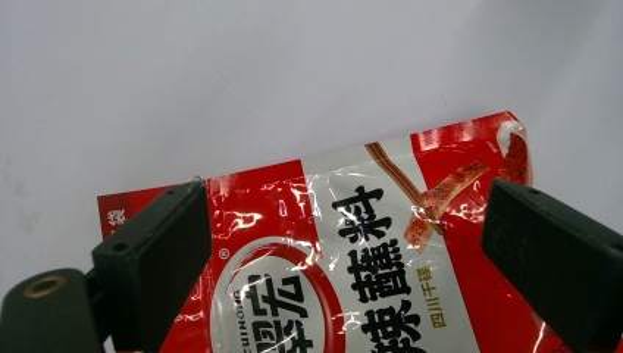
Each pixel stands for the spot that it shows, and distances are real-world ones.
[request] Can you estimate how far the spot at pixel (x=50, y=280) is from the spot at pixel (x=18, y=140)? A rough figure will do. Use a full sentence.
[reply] Measured point to point, the spot at pixel (x=18, y=140) and the spot at pixel (x=50, y=280) are 0.20 meters apart.
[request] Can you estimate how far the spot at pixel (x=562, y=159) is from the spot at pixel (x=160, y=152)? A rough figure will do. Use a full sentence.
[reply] Measured point to point, the spot at pixel (x=160, y=152) and the spot at pixel (x=562, y=159) are 0.22 meters apart.
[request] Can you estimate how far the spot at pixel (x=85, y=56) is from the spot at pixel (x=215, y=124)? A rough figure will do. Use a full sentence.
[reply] Measured point to point, the spot at pixel (x=215, y=124) and the spot at pixel (x=85, y=56) are 0.11 meters apart.
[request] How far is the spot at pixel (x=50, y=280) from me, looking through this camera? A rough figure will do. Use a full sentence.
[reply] The image puts the spot at pixel (x=50, y=280) at a depth of 0.06 meters.
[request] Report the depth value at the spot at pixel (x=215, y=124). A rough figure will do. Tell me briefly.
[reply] The depth of the spot at pixel (x=215, y=124) is 0.19 meters.
